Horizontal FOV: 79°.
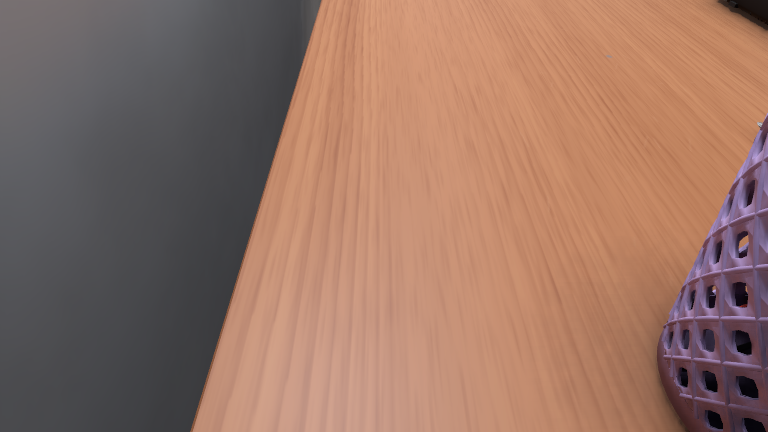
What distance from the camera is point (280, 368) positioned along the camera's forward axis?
0.465 ft

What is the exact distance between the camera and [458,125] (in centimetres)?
25.4

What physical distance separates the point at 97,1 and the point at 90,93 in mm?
56

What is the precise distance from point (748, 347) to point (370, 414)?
0.099m

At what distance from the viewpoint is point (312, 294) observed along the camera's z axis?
164mm

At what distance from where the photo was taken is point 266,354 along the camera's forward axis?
14.5cm

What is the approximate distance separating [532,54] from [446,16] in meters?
0.092

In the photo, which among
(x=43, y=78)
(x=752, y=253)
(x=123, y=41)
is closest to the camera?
(x=752, y=253)

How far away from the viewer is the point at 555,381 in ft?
0.465

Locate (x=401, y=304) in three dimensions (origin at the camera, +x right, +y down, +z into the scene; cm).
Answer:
(0.6, 3.1, 16.2)

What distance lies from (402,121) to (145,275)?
8.99 inches

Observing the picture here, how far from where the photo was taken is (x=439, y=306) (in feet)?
0.530

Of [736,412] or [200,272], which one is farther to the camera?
[200,272]

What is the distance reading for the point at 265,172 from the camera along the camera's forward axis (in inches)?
28.47

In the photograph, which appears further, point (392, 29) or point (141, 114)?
point (392, 29)

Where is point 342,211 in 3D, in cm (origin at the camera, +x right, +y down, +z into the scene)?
(-1.8, -0.2, 19.7)

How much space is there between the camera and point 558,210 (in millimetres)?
203

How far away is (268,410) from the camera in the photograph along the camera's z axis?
0.132 m

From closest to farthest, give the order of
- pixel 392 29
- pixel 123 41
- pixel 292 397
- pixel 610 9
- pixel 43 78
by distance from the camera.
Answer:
pixel 292 397, pixel 43 78, pixel 123 41, pixel 392 29, pixel 610 9

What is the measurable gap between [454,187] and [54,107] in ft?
0.692

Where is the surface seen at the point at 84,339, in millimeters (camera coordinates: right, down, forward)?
(-176, 72, 272)

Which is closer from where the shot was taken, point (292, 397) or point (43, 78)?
point (292, 397)

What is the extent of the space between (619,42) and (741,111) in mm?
110
